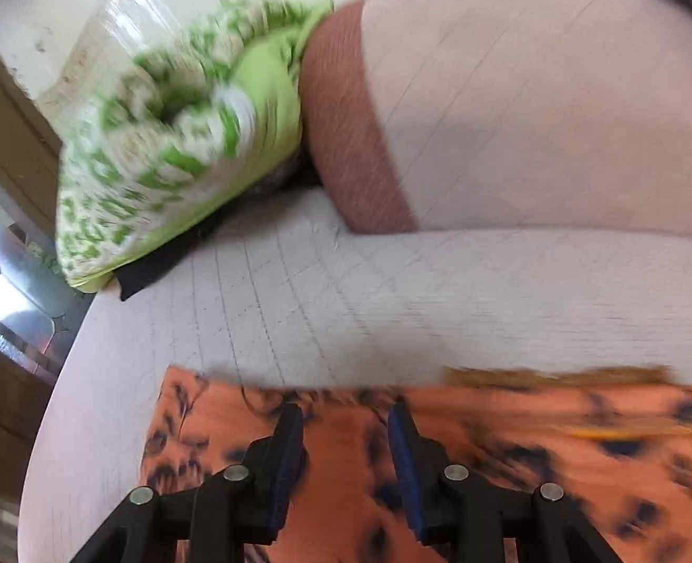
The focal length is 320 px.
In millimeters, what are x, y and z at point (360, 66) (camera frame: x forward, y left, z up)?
(266, -15, 212)

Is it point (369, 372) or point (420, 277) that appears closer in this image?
point (369, 372)

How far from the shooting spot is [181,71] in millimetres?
239

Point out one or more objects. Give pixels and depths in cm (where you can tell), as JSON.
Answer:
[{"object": "seat", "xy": [337, 292], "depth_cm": 24.1}, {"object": "brown band", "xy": [559, 377]}]

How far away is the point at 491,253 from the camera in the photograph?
0.211 m

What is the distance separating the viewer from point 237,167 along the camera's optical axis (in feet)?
0.946

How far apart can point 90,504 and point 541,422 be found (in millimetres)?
378

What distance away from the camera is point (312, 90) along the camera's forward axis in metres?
0.302

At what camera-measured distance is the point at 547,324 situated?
16.0cm

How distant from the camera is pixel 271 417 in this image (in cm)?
16.2

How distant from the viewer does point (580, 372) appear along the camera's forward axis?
13.2 centimetres

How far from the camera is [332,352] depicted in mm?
205

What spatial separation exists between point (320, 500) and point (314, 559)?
30mm

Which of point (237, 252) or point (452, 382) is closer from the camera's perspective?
point (452, 382)

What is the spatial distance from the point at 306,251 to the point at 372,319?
109 millimetres

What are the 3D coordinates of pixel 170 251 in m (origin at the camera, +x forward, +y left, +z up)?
(0.385, 0.232, 0.047)

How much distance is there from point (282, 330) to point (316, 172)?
0.222 meters

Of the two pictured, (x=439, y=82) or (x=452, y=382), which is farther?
(x=439, y=82)
